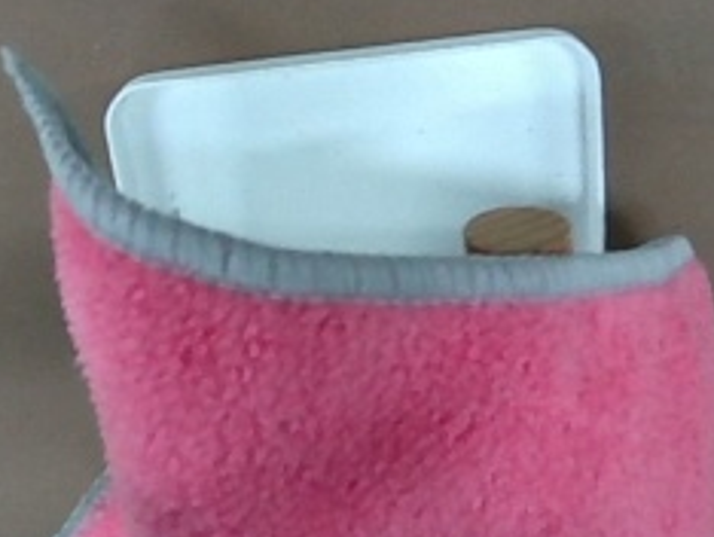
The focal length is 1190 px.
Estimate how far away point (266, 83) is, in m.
0.250
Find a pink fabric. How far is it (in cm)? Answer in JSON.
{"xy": [321, 462], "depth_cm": 14.2}
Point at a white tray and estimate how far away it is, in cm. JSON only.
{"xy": [370, 151], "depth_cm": 25.6}
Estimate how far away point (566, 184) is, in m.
0.259
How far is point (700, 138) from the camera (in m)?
0.260
